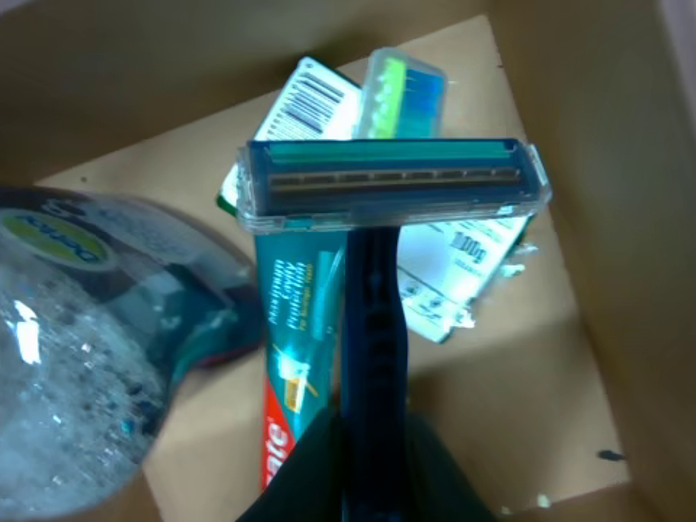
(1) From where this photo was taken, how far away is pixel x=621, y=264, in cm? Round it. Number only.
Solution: 12
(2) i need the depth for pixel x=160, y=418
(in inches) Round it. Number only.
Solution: 4
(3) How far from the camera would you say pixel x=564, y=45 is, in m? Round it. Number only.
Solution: 0.11
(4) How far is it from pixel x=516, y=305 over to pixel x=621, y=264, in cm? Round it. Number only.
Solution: 5
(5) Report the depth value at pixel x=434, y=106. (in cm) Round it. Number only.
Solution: 13
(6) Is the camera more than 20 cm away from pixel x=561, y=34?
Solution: no
